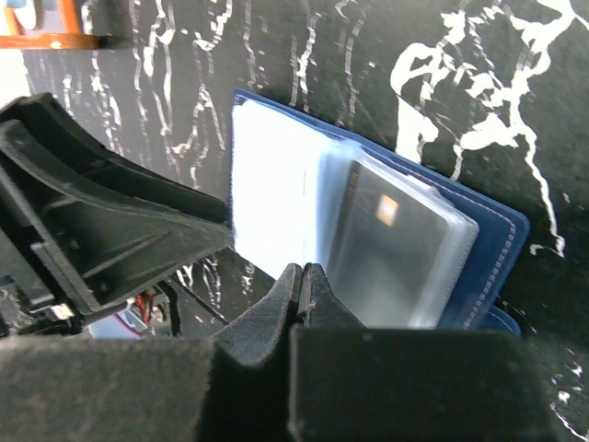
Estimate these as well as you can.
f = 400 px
The distance between the lens and the point at column 349, row 215 is 17 cm.
Of the point at column 271, row 210 and the point at column 376, row 177, the shallower in depth is the point at column 376, row 177.
Measured from the camera, the point at column 213, row 27 is 23 cm away.
The scene depth at the point at column 92, row 268 is 22 cm.
From the viewpoint of this photo, the point at column 76, row 128 is 23 cm away.
